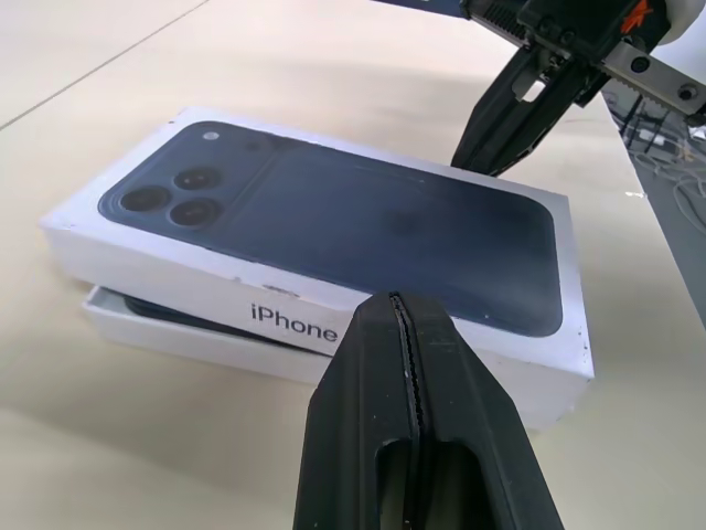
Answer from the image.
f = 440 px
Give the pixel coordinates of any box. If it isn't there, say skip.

[167, 329]

